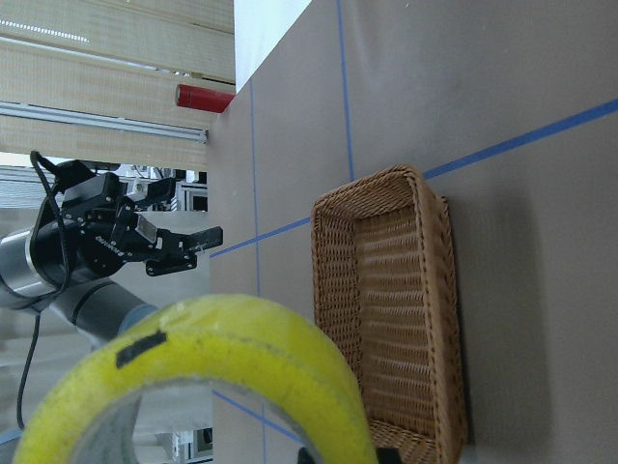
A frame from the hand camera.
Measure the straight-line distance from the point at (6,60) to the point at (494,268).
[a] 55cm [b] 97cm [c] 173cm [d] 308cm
[c] 173cm

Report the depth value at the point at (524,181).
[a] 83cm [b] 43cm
[b] 43cm

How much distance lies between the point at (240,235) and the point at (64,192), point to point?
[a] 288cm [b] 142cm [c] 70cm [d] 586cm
[c] 70cm

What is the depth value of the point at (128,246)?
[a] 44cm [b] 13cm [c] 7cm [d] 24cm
[a] 44cm

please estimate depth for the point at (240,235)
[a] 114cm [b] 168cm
[a] 114cm

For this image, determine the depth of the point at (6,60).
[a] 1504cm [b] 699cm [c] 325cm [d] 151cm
[d] 151cm

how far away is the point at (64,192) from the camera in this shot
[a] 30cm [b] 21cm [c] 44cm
[c] 44cm

